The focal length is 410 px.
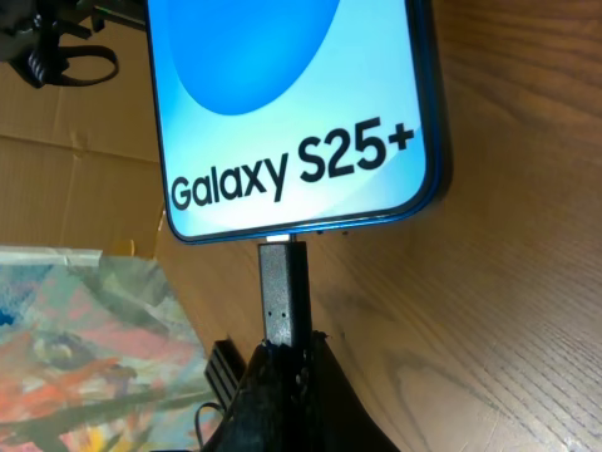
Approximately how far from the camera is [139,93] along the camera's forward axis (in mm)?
703

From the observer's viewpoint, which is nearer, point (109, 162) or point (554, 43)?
point (554, 43)

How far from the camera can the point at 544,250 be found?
271 mm

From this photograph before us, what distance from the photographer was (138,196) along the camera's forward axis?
2.580ft

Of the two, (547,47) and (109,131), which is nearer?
(547,47)

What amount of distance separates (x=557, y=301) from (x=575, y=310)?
0.010 m

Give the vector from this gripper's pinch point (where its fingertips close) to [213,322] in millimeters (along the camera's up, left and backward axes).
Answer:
(-112, 129, -523)

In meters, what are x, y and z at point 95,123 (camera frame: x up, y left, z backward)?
(0.178, 0.356, -0.685)

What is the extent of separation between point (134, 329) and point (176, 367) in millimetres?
184

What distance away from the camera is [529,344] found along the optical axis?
0.895 ft

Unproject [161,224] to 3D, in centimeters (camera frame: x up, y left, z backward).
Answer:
(0.4, 29.3, -83.6)

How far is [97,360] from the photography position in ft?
3.026

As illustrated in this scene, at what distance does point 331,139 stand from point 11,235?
80.0 centimetres

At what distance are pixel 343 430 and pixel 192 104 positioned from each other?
0.078 meters

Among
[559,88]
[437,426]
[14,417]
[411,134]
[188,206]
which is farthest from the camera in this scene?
[14,417]

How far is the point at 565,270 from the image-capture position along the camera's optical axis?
0.261m

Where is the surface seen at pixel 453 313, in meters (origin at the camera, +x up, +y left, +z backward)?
(-0.066, -0.116, -0.317)

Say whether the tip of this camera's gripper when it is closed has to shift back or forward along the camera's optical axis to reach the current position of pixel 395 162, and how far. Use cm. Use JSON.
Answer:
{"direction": "back", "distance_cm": 2.0}

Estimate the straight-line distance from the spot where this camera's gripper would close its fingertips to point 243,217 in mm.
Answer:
37

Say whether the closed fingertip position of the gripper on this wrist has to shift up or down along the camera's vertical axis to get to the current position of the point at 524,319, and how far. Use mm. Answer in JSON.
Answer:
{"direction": "down", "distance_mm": 28}

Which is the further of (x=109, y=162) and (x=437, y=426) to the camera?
(x=109, y=162)

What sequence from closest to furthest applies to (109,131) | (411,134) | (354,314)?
(411,134), (354,314), (109,131)

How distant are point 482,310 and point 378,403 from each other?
5.15 inches

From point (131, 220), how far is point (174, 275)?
15.6 cm

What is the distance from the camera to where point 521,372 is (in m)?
0.275

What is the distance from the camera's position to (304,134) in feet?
0.275

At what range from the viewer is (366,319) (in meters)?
0.383
